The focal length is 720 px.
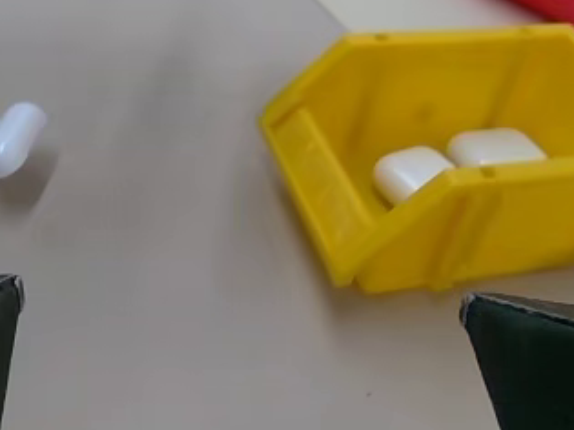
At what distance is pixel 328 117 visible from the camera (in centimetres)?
37.5

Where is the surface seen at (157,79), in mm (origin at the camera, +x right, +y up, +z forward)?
(-77, 81, 431)

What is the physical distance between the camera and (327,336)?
1.017 feet

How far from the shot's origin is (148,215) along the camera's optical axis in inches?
13.54

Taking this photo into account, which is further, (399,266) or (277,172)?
(277,172)

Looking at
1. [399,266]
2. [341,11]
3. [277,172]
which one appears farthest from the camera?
[341,11]

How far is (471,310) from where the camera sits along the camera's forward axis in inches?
4.04

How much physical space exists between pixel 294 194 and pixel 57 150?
127 millimetres

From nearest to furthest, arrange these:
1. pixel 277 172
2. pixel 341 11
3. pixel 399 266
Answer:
pixel 399 266
pixel 277 172
pixel 341 11

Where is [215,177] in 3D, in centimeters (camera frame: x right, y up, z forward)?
(-3.7, 2.0, 37.4)

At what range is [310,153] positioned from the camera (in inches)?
13.42

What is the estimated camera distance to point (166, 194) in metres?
0.357

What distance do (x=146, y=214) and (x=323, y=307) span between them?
96mm

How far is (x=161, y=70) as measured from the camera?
17.25 inches

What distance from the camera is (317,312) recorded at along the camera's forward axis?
1.046 ft

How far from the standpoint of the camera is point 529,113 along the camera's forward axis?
420mm

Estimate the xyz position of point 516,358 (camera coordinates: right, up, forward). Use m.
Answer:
(0.028, -0.018, 0.091)

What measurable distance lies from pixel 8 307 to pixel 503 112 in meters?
0.371

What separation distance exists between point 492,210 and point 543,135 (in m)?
0.135

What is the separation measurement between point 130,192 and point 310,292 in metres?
0.103

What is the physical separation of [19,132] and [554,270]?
0.264m

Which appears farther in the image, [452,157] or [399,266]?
[452,157]
